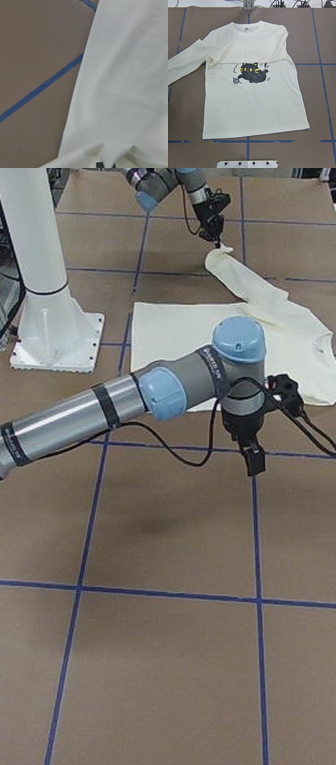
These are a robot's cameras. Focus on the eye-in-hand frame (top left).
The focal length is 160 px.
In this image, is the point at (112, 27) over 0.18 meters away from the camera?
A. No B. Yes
B. Yes

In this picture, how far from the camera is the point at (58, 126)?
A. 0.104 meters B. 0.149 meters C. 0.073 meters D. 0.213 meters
D. 0.213 meters

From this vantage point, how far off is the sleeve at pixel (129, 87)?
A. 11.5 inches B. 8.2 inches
B. 8.2 inches

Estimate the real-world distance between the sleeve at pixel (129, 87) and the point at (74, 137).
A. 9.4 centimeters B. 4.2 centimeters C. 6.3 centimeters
A. 9.4 centimeters

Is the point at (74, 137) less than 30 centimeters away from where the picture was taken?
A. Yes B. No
A. Yes

